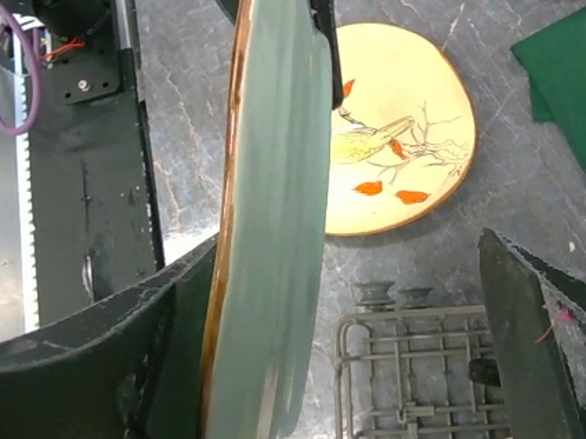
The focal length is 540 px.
Which side of the image centre has room free of the dish rack near x=413, y=416, left or right? -> Left
Does the part of the dish rack near x=413, y=416 fall inside the left half of the frame? -> No
